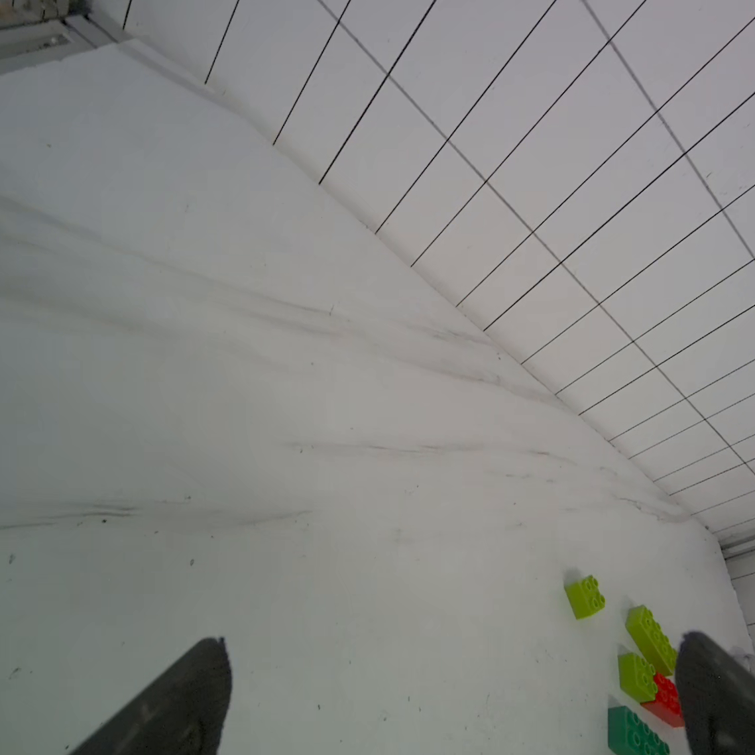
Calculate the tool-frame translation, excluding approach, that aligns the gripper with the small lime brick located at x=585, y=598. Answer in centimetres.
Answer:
Aligning the claw with the small lime brick located at x=585, y=598 in gripper coordinates takes 14.6 cm to the right and 28.8 cm down.
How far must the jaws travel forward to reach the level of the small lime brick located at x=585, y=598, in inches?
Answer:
In the pointing direction, the distance still to close between the jaws and the small lime brick located at x=585, y=598 is 10.2 in.
